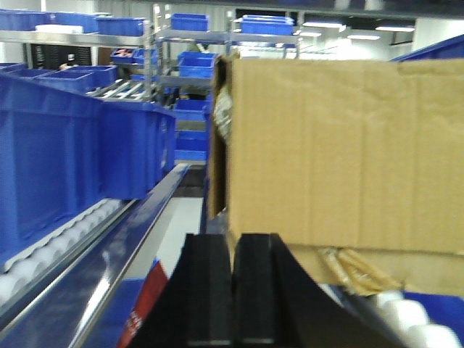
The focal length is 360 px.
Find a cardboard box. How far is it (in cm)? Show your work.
Position in the image: (341, 152)
Endpoints: (335, 284), (338, 61)
Apparent size = √((338 − 335)² + (284 − 61)²) = 223 px
True size ≈ 19.2 cm
Distance = focal length × true size / apparent size = 360 × 19.2 / 223 = 31.0 cm
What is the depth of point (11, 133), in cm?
32.4
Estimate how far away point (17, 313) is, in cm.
29.8
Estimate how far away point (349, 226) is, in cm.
30.7
